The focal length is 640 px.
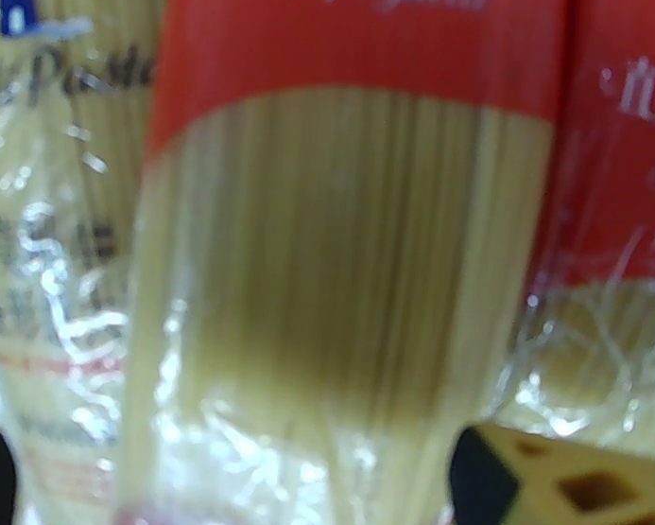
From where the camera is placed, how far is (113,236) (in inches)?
5.19

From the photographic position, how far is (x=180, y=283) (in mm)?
123

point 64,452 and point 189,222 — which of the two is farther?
point 64,452

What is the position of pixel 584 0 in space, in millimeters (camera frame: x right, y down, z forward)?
(54, -50, 112)

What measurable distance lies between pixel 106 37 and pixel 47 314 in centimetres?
6.5

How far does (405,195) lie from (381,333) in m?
0.027

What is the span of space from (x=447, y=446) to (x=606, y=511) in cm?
6.3

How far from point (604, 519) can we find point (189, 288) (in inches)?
3.46

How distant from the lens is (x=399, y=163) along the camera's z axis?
4.47 inches

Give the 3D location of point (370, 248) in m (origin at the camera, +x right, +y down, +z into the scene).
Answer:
(0.008, -0.003, 0.117)

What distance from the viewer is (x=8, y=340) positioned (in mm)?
140

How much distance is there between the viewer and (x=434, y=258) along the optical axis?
118 millimetres

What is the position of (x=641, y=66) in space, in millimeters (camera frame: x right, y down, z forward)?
(66, -36, 113)

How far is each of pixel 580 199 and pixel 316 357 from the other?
0.205 ft

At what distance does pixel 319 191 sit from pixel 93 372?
0.070 meters

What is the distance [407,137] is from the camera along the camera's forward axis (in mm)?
113

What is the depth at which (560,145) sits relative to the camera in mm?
122

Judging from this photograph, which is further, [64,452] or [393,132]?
[64,452]

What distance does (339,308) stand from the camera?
120 mm

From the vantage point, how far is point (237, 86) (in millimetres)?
111

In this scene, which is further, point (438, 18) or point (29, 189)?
point (29, 189)
